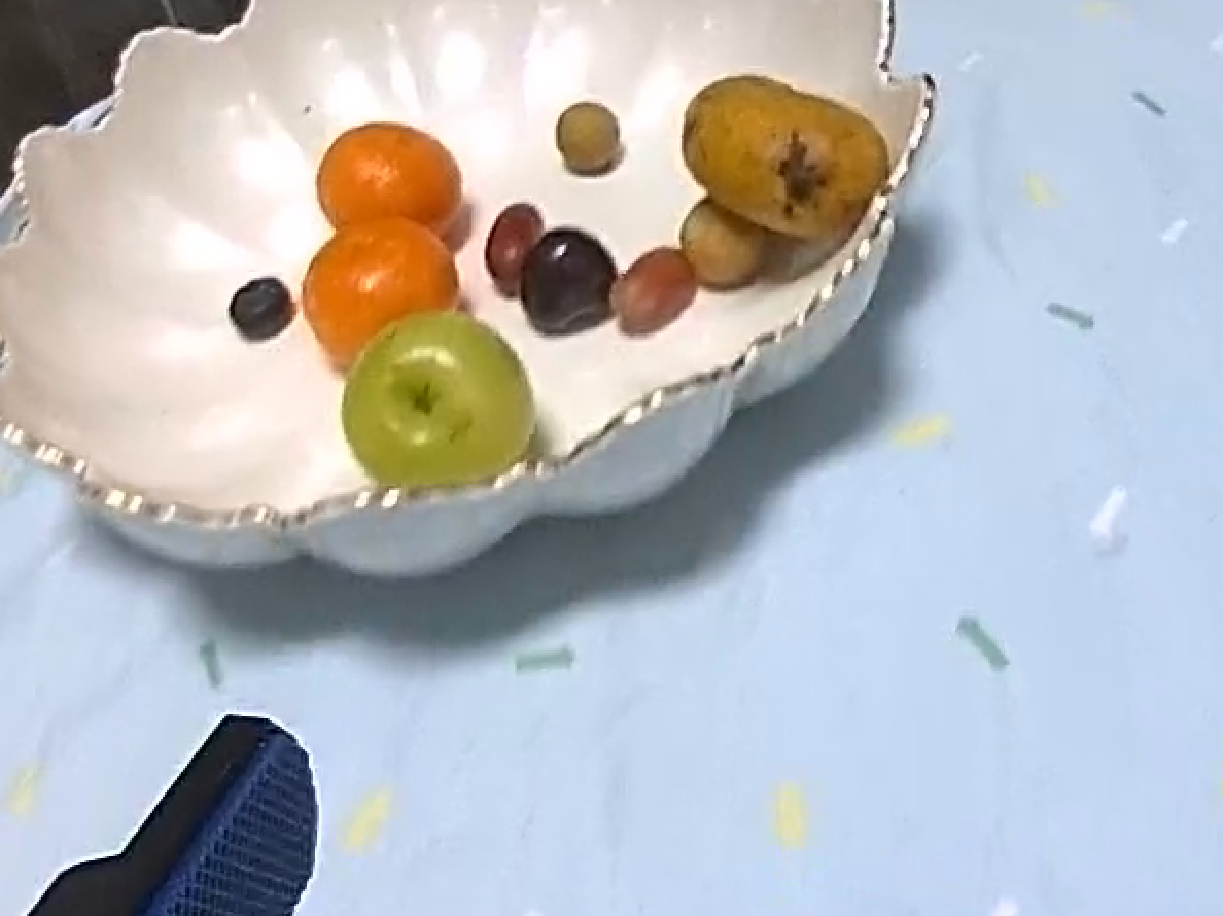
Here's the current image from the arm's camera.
If the photo were rotated 180 degrees, which side of the large yellow-brown mango near 777,155 would the green apple near 433,406 be on, left or right? Right
Which horizontal direction in the image must a gripper holding the green apple near 433,406 go to deliver it to the large yellow-brown mango near 777,155, left or right? Right
If the camera had to face away from the white scalloped bowl near 204,443, which way would it rotate, right or left? Right
